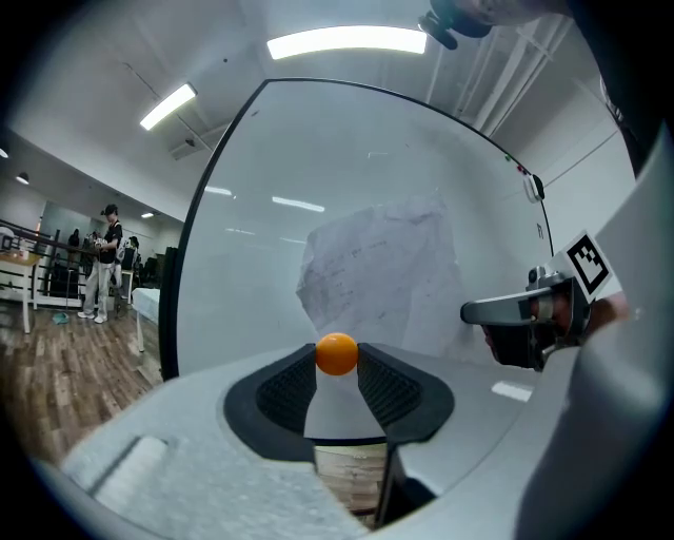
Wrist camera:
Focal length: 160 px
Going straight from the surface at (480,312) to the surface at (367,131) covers 42 centimetres.
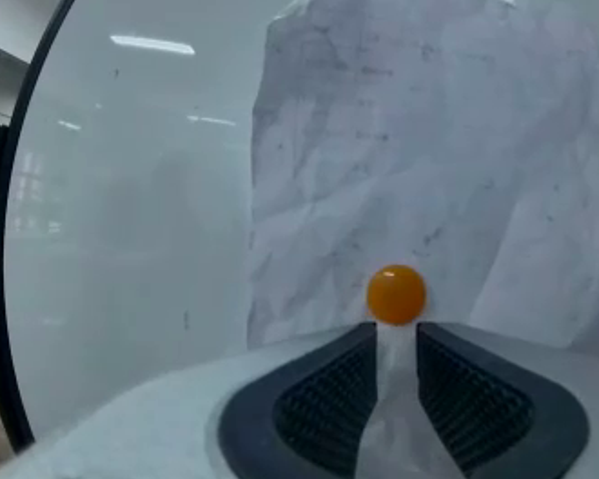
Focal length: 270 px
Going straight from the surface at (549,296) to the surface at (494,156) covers 9 centimetres.
